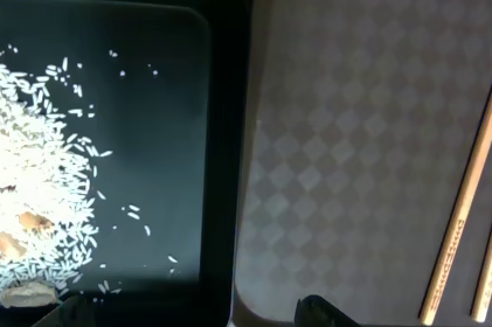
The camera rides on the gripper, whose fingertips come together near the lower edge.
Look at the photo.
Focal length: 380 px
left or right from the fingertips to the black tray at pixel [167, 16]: left
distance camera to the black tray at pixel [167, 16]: 0.195 metres
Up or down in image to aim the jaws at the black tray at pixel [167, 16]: up
